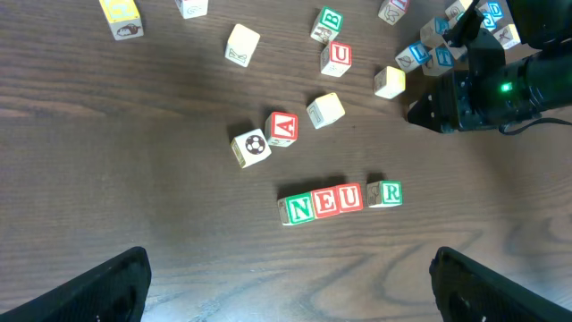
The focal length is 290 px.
How far is it from the fingertips to the white-faced cube located at column 326, row 111?
Options: 20.5 inches | 40.2 inches | 10.5 inches
Answer:
10.5 inches
